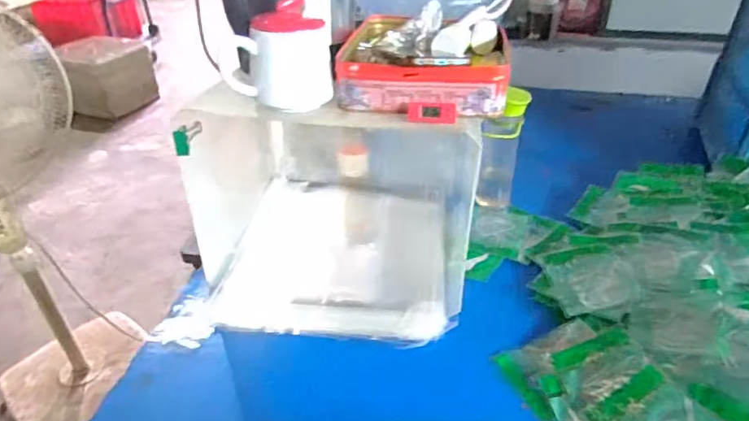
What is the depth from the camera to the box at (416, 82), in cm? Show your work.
Edge pixels: (334, 63), (511, 71)
Actual size parallel to the image plane ≈ 22.9 cm
Size in the image = √((511 − 334)² + (71 − 63)²) = 177 px
Focal length ≈ 510 px
Distance = focal length × actual size ÷ size in the image = 510 × 22.9 ÷ 177 = 66.0 cm
